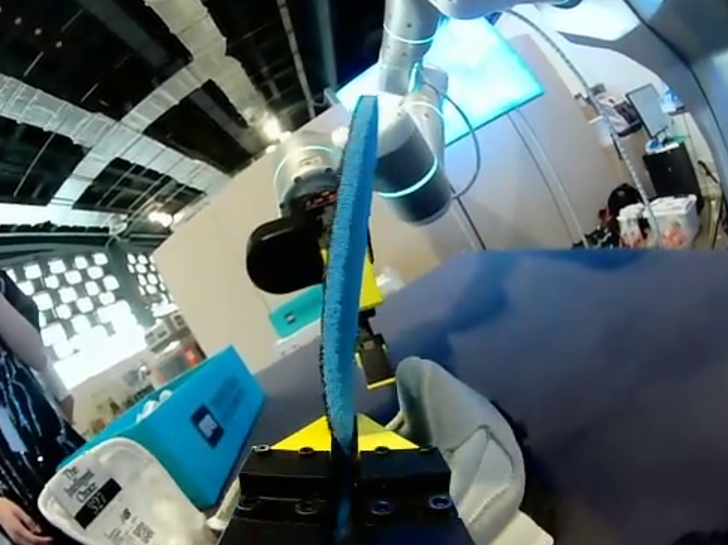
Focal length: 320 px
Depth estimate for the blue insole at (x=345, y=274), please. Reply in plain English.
The camera's distance to the blue insole at (x=345, y=274) comes out to 0.08 metres.
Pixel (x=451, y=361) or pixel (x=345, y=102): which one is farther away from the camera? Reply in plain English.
Of the pair pixel (x=451, y=361) and pixel (x=345, y=102), the one farther out is pixel (x=345, y=102).
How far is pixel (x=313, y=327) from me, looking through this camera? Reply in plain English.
The camera depth at pixel (x=313, y=327) is 1.61 metres.
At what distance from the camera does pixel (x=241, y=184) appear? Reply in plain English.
Pixel (x=241, y=184) has a depth from the camera of 2.17 metres.
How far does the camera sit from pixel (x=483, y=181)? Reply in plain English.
The range from the camera to pixel (x=483, y=181) is 2.14 metres.
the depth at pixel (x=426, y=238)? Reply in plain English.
The camera's distance to pixel (x=426, y=238) comes out to 2.15 metres.
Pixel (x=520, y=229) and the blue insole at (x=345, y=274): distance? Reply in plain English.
The segment joining pixel (x=520, y=229) and the blue insole at (x=345, y=274) has a length of 2.44 metres.
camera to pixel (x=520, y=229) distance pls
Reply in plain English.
Along the camera's viewing axis, pixel (x=520, y=229) is 2.18 metres out.
